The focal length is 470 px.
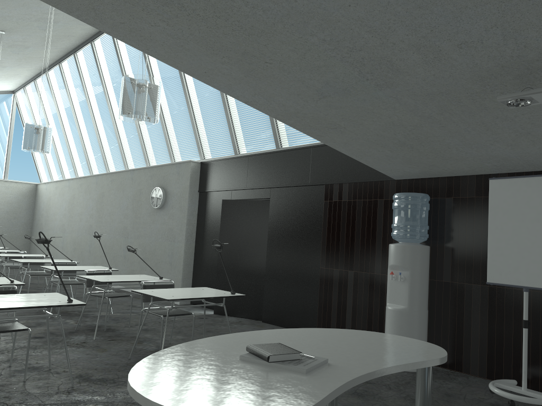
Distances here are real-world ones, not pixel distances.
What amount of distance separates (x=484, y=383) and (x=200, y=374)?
12.1ft

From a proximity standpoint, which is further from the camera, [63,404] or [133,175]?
[133,175]

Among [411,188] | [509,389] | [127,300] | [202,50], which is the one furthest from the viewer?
[127,300]

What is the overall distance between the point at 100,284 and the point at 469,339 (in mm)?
4463

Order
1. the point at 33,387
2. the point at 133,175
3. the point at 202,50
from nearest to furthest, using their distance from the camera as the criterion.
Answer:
the point at 202,50 < the point at 33,387 < the point at 133,175

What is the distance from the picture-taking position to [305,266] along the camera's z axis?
6347 mm

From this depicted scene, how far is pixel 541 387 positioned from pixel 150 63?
791 cm

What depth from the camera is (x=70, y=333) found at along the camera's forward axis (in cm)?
551

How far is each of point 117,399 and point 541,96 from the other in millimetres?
3458

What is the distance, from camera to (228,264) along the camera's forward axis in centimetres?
730

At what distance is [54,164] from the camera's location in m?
13.8

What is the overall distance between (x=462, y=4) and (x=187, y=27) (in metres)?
1.57

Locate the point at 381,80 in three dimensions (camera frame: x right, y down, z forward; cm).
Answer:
(74, -82, 313)

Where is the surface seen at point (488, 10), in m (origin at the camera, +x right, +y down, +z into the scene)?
(1.05, -0.93, 2.27)

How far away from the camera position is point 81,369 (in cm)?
414

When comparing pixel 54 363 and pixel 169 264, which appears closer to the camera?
pixel 54 363

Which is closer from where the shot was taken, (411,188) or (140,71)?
(411,188)

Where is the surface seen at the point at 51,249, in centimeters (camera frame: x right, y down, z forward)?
(-612, 129, 1306)

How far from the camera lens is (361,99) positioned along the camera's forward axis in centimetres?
347

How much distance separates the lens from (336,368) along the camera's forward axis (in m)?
1.87

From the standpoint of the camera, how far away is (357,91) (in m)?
3.35

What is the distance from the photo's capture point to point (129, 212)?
387 inches

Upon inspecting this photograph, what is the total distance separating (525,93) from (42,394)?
3839mm
